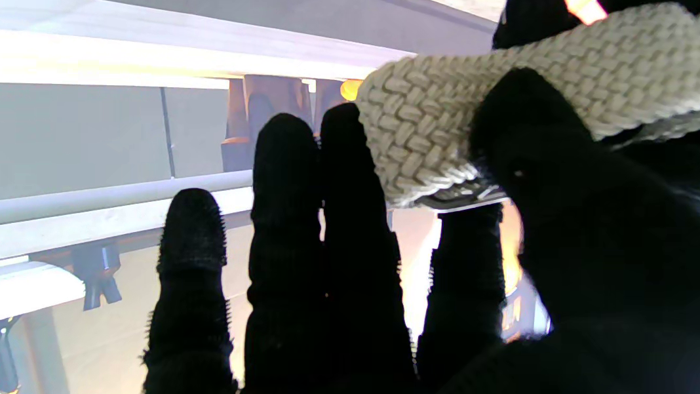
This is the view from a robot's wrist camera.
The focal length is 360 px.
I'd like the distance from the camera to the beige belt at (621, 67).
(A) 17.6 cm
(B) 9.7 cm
B

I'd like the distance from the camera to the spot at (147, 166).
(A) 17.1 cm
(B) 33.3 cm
B

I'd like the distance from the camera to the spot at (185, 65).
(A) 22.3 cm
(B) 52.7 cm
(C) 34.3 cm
C

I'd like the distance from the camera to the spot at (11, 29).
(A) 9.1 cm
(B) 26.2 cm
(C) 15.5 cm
B

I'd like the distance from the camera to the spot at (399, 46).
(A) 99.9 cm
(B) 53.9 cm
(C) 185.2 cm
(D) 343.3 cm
B

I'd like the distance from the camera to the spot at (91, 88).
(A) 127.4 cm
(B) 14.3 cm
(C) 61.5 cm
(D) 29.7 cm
D

